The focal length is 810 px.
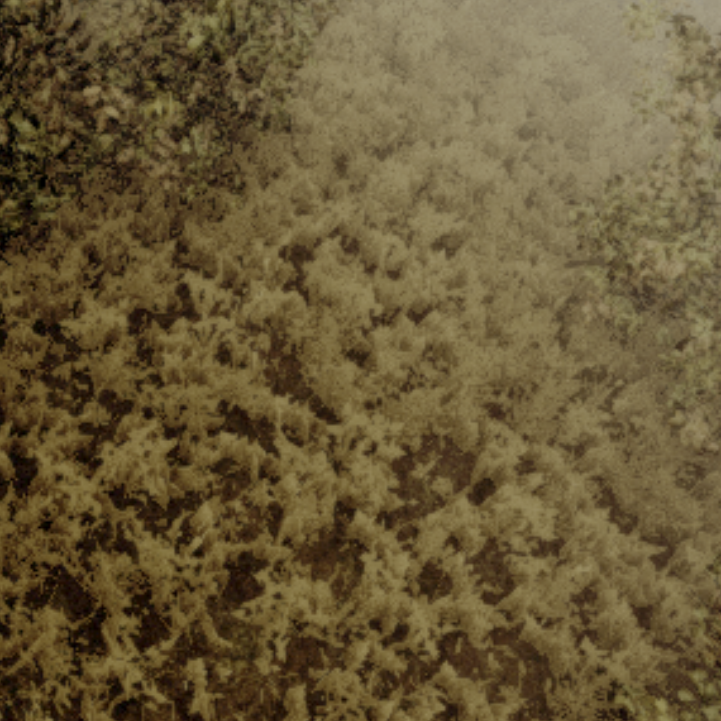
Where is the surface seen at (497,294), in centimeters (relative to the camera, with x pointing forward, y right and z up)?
(815, 126, 70)

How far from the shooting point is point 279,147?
807 cm

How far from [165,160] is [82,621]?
370cm

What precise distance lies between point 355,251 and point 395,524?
2.80m

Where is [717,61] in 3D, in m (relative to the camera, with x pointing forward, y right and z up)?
(6.11, 2.57, 2.22)

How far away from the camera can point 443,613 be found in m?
6.50

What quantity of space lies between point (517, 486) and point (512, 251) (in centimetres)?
287

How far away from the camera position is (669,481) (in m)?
7.17

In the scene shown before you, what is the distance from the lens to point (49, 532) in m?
5.70

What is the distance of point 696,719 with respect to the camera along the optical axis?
5869mm

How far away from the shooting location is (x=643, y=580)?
7078 millimetres

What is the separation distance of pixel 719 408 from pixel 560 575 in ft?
9.94

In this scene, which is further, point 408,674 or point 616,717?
point 616,717

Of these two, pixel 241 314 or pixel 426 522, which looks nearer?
pixel 426 522

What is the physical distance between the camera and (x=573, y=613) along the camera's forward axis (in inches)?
275

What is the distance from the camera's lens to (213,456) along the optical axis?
6.30 m

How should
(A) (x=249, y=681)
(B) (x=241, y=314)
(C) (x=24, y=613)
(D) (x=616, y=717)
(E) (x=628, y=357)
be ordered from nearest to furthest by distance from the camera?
(C) (x=24, y=613) < (A) (x=249, y=681) < (D) (x=616, y=717) < (B) (x=241, y=314) < (E) (x=628, y=357)

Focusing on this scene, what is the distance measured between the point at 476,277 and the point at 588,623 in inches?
119

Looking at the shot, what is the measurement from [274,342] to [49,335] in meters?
1.98

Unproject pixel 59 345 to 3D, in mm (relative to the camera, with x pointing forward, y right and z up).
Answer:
(6386, -2449, 127)

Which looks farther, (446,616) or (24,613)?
(446,616)

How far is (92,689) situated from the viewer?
5194mm

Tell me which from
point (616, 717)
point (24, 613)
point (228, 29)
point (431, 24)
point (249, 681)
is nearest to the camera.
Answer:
point (228, 29)
